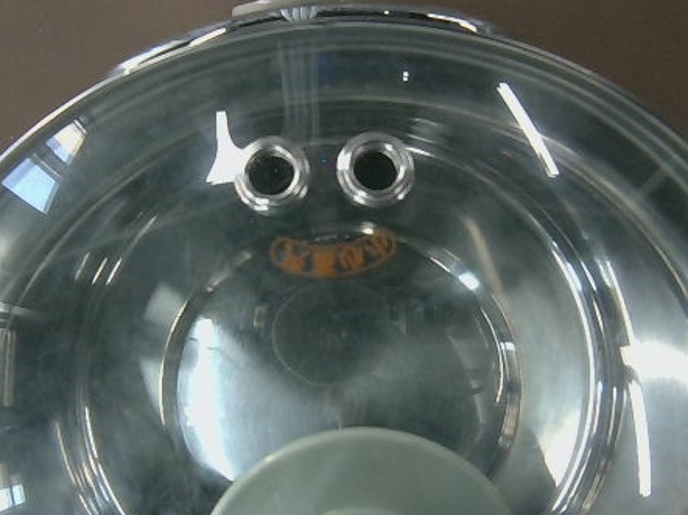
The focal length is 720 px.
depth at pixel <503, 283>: 0.25m
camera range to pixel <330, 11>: 0.17m
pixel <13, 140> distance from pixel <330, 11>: 0.18m
